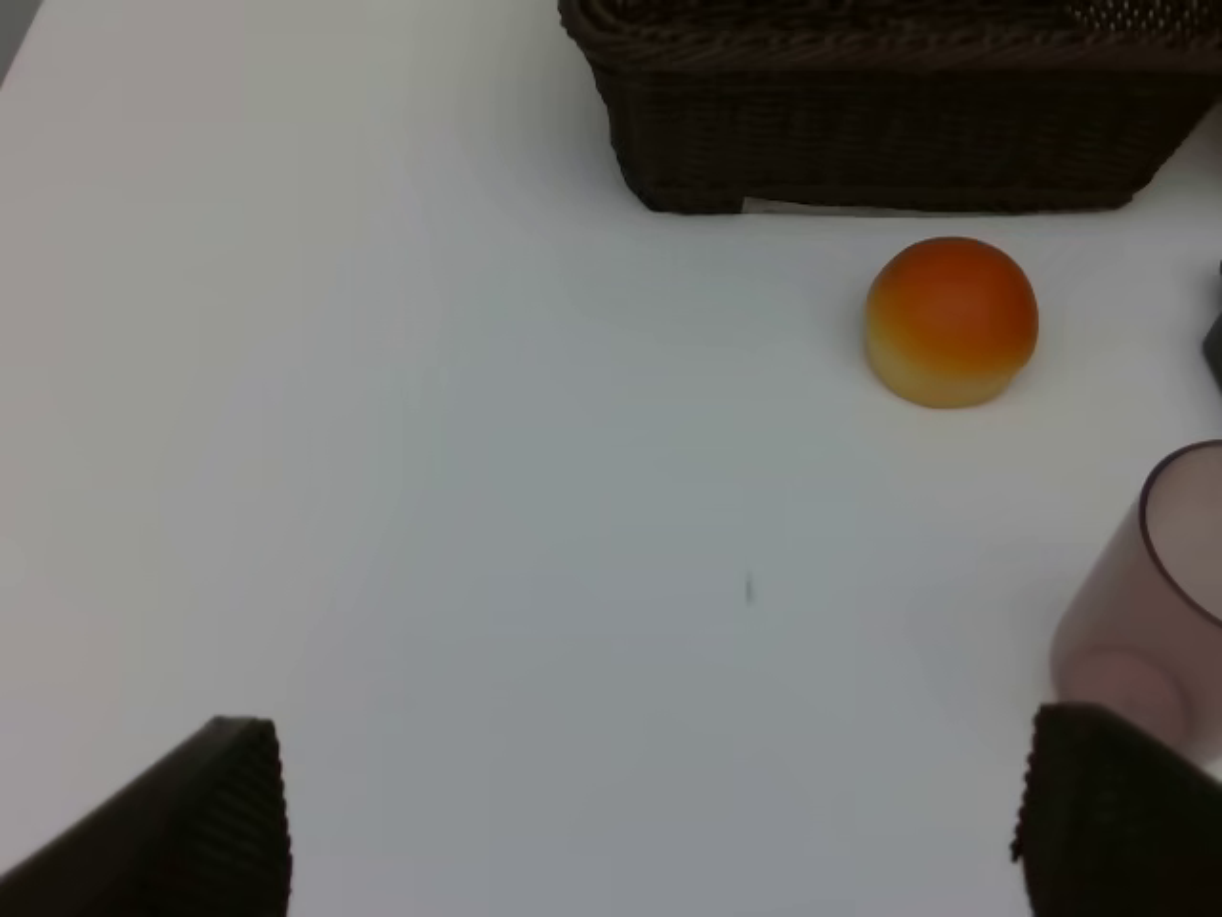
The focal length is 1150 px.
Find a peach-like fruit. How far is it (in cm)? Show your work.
Location: (951, 319)
Edges: (865, 322), (1037, 322)
Span in the image = 1037 - 865 = 172 px
Real span ≈ 6.5 cm
Depth = focal length × real span / span in the image = 1150 × 6.5 / 172 = 43.5 cm
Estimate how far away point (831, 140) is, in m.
0.478
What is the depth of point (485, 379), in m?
0.472
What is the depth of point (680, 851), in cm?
36.1
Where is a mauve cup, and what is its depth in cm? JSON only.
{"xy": [1156, 593], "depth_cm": 30.8}
